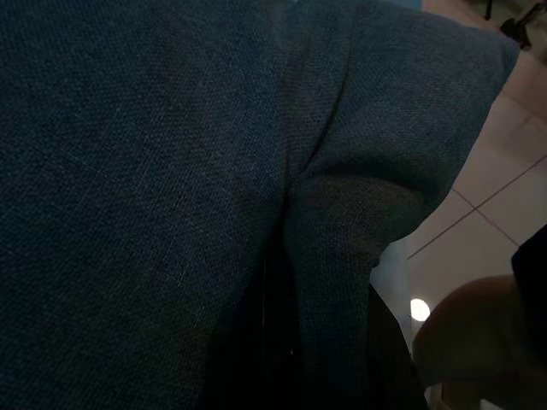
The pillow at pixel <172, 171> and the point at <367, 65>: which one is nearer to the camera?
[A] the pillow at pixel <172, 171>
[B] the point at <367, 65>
A
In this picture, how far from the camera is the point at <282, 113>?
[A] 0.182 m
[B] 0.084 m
B
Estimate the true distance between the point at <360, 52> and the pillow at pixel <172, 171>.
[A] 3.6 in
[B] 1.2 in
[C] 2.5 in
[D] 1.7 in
C
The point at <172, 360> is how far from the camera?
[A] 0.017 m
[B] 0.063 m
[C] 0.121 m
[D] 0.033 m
B
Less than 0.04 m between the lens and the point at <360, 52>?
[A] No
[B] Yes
A
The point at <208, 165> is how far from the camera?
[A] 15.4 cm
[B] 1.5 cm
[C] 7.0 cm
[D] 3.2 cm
C
